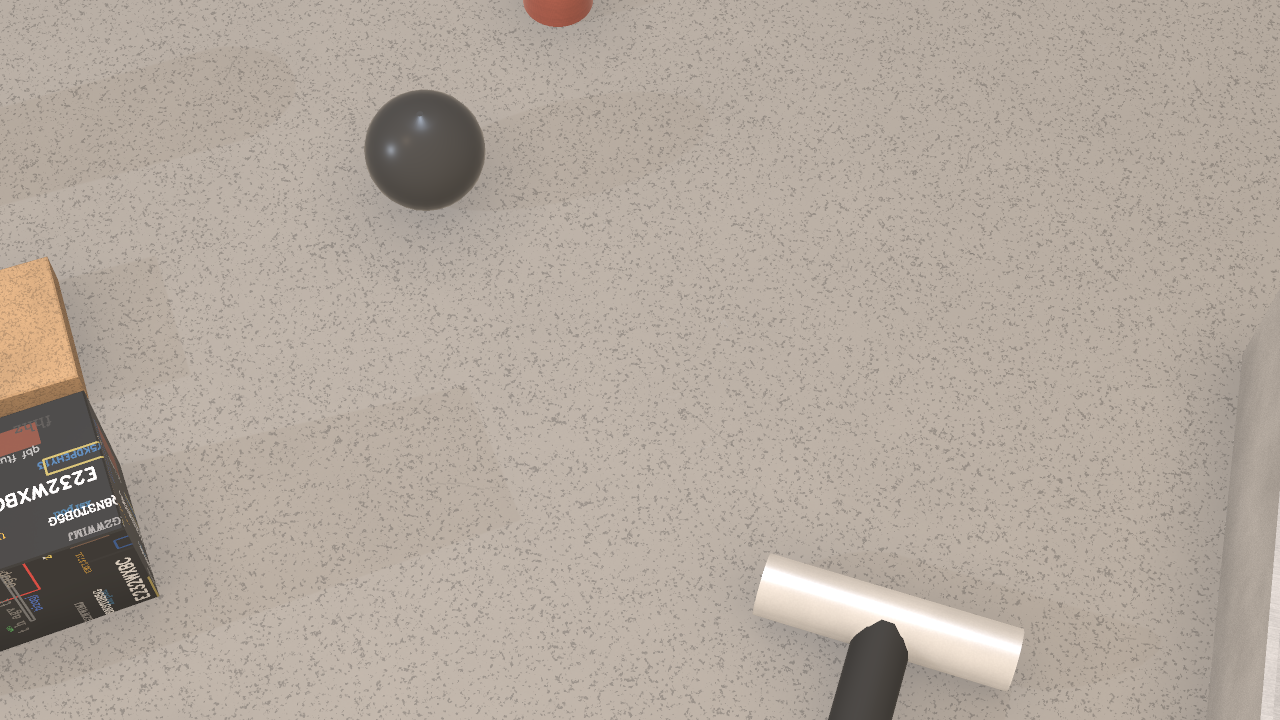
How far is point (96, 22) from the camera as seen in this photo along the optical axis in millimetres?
985

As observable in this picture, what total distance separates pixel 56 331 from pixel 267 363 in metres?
0.094

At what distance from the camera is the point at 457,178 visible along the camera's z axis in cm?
89.6

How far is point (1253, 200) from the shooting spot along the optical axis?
94.0cm

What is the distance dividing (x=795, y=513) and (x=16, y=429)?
331 millimetres

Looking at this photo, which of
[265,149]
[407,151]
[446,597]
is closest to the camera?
[446,597]

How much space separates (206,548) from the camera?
842mm

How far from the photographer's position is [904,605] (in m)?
0.805

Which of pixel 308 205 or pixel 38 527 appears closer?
pixel 38 527

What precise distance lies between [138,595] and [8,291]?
16.1 centimetres

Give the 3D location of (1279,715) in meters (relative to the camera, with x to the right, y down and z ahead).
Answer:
(0.266, 0.148, 0.808)

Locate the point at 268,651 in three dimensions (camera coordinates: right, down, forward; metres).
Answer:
(-0.157, 0.123, 0.819)

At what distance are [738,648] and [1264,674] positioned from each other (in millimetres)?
214

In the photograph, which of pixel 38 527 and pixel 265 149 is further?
pixel 265 149

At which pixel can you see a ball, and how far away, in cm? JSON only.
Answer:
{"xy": [424, 150], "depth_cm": 88.5}

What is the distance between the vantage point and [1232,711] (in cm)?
76.6

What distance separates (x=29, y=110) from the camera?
0.957 meters

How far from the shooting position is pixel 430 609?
2.721 feet
